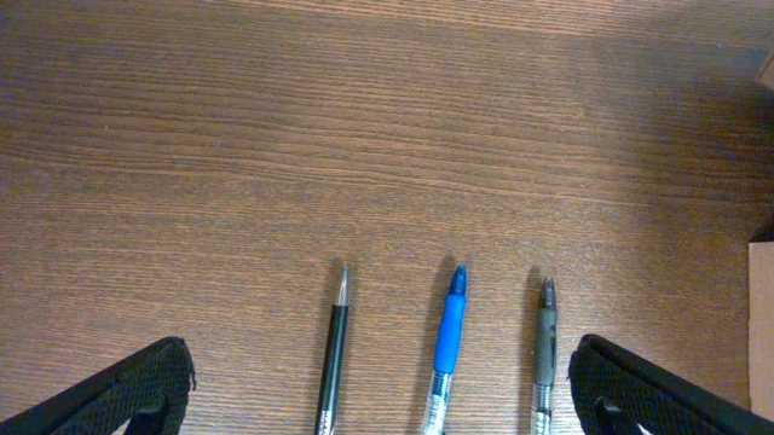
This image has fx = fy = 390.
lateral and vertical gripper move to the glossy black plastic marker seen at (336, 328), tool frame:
Left 0.027 m; down 0.074 m.
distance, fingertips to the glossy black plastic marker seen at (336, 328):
0.122 m.
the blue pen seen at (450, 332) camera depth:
0.208 m.
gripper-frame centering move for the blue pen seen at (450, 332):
Right 0.034 m; down 0.074 m.
